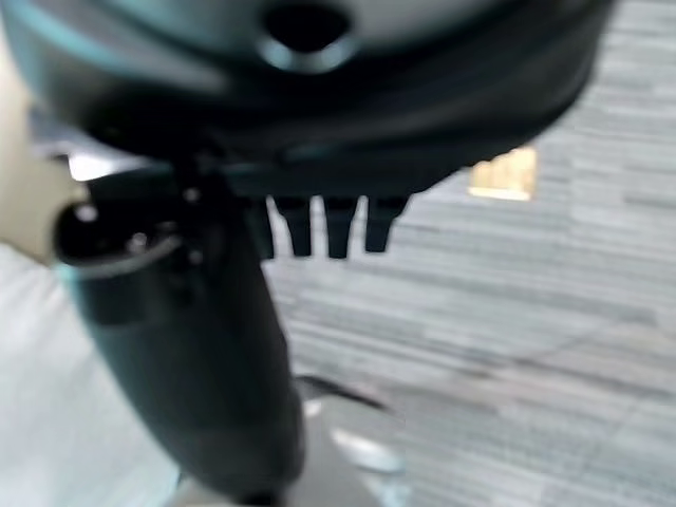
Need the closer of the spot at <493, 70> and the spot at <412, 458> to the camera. the spot at <493, 70>
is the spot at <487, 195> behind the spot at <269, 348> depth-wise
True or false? true
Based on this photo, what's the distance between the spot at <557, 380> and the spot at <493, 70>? ~65.1cm
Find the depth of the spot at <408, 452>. ~55.6cm
